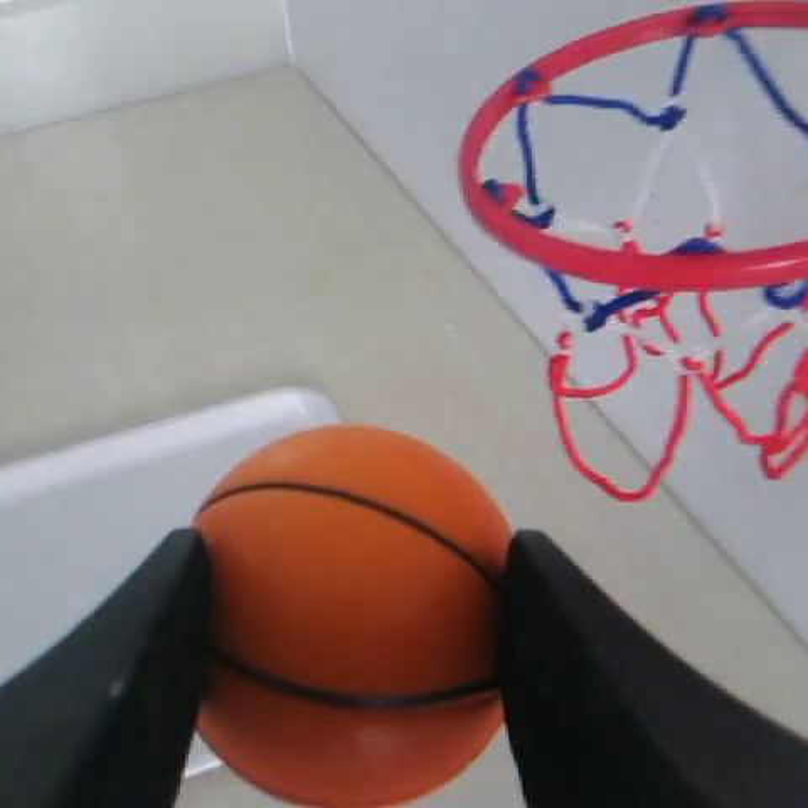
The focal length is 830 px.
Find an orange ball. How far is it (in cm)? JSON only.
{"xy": [357, 546], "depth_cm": 11.3}
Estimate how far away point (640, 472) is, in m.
0.40
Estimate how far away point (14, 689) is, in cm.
7.7
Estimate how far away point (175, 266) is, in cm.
59.7
